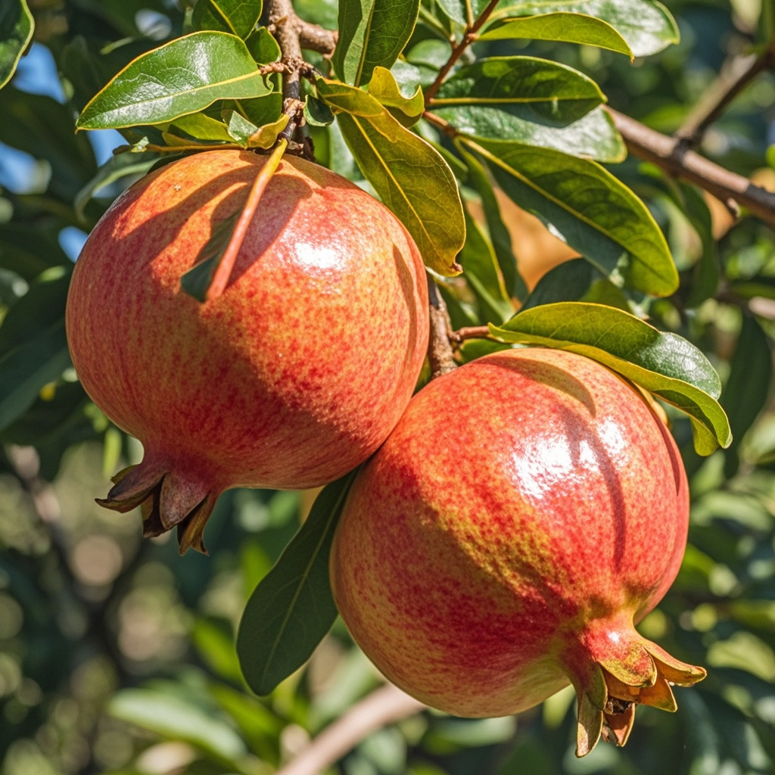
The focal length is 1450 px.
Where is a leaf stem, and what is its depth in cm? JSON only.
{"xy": [245, 223], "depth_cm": 31.0}
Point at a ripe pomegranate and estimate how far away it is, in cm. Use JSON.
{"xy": [520, 543], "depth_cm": 35.2}
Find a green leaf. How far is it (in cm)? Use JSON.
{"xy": [632, 357], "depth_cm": 38.2}
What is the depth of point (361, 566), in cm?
37.3
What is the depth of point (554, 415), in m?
0.37
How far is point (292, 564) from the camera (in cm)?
42.6
